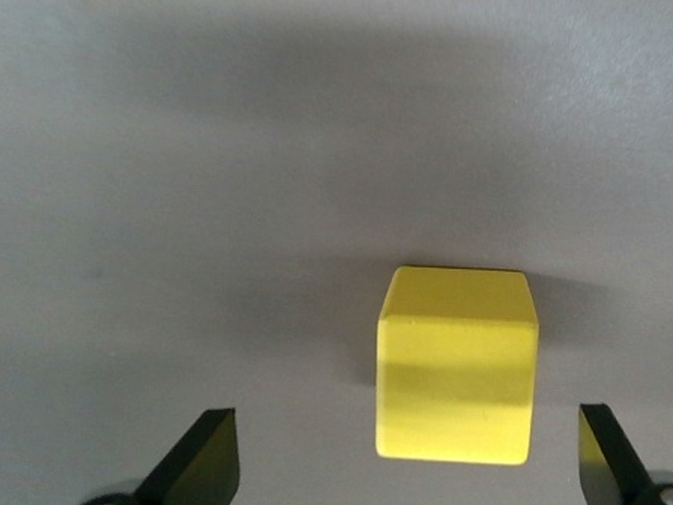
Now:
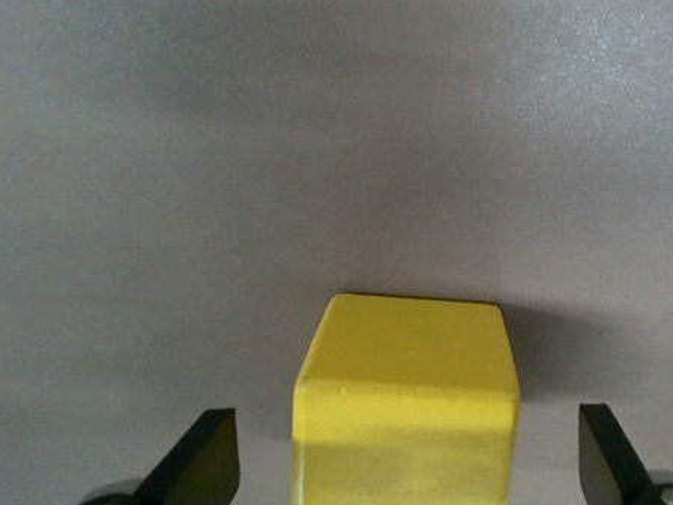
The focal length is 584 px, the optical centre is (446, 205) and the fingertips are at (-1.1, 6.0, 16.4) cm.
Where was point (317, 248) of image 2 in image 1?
[383, 231]
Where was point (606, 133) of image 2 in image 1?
[600, 137]
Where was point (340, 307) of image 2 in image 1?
[404, 274]
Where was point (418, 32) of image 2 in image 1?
[447, 66]
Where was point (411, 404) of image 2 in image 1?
[460, 330]
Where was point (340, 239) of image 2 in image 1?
[400, 224]
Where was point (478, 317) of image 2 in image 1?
[507, 280]
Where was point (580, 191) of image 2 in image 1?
[583, 182]
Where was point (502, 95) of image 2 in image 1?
[520, 112]
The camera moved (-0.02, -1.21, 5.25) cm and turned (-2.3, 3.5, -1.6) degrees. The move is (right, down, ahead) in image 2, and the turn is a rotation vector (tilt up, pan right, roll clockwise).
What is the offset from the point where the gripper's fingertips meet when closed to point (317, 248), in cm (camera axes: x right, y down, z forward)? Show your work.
Same point in image 1: (383, 231)
Lens distortion: small
Corrected for the turn = (383, 231) rotated by (2.3, -3.5, 1.6) degrees = (346, 205)
Shift in y = 205 - 248 = -43 px
Pixels from centre = 205 - 205 = 0 px
Depth = (focal length * move down - pixels from centre * move ahead) / shift = (584 * (-1.21) - 0 * 5.25) / (-43) = (-706.64 - 0) / (-43) = -706.64 / (-43) = 16.4 cm
Right of the camera = (x - centre x) * depth / focal length = (317 - 446) * 16.4 / 584 = -3.6 cm
Down from the camera = (y - centre y) * depth / focal length = (248 - 205) * 16.4 / 584 = 1.2 cm
Offset = (right, down, depth) - fingertips = (-3.6, 1.2, 16.4) - (-1.1, 6.0, 16.4) = (-2.5, -4.8, 0.0) cm
Would closing now pinch that exact spot? no
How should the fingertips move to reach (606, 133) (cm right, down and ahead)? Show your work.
Same point in image 1: (600, 137)
Lens distortion: small
Corrected for the turn = (600, 137) rotated by (2.3, -3.5, 1.6) degrees = (565, 118)
Shift in x = 565 - 606 = -41 px
Pixels from centre = 565 - 446 = 119 px
Depth = (focal length * move right - pixels from centre * move ahead) / shift = (584 * (-0.02) - 119 * 5.25) / (-41) = (-11.68 - 624.75) / (-41) = -636.43 / (-41) = 15.5 cm
Right of the camera = (x - centre x) * depth / focal length = (606 - 446) * 15.5 / 584 = 4.2 cm
Down from the camera = (y - centre y) * depth / focal length = (133 - 205) * 15.5 / 584 = -1.9 cm
Offset = (right, down, depth) - fingertips = (4.2, -1.9, 15.5) - (-1.1, 6.0, 16.4) = (5.3, -7.9, -0.9) cm
Would closing now pinch that exact spot? no
